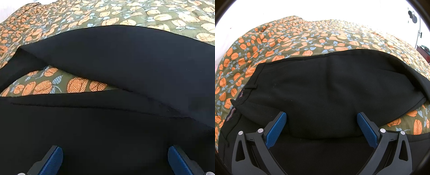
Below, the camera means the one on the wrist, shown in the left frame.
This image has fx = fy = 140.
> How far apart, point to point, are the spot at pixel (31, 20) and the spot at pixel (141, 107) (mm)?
About 1361 mm.
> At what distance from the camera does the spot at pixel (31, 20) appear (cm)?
It's about 105.1 cm away.
